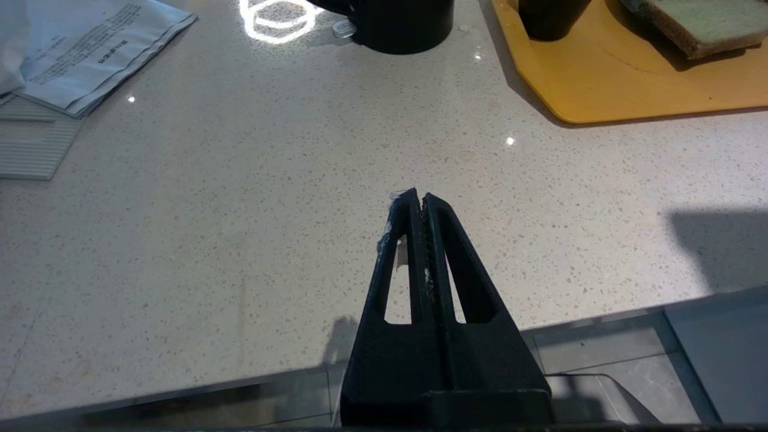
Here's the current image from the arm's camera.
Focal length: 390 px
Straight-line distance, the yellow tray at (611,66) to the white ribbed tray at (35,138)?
667 mm

